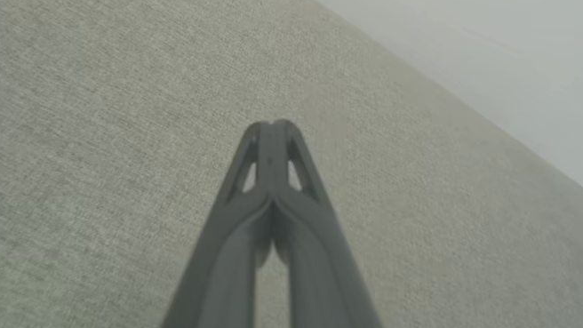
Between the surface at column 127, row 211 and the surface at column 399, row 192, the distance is 18.6 centimeters.
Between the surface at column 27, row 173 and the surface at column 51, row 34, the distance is 8.3 centimeters.
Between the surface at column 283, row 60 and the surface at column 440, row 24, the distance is 44.2 centimeters.
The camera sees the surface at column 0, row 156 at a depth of 17.3 centimeters.
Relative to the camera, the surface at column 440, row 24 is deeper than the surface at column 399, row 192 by 35.4 centimeters.
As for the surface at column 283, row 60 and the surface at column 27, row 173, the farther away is the surface at column 283, row 60.
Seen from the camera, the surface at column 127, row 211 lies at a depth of 19.2 centimeters.
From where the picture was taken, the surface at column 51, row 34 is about 21.6 centimeters away.
